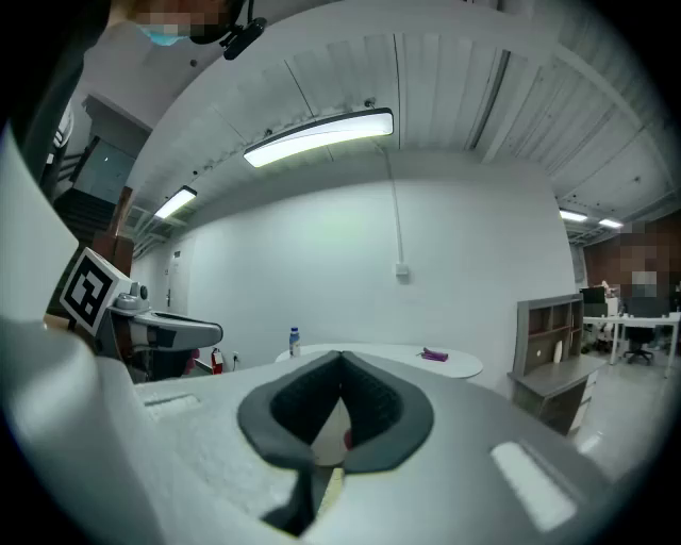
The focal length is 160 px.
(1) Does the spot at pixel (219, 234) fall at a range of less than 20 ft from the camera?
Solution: yep
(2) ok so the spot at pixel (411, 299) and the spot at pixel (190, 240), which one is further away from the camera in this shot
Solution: spot at pixel (190, 240)
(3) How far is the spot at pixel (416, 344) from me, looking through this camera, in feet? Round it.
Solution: 4
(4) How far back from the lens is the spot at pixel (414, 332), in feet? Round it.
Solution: 4
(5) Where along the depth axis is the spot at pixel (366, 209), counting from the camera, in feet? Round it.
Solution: 5
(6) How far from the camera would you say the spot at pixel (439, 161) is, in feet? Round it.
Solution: 4
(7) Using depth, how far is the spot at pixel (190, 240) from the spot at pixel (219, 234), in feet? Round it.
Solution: 4
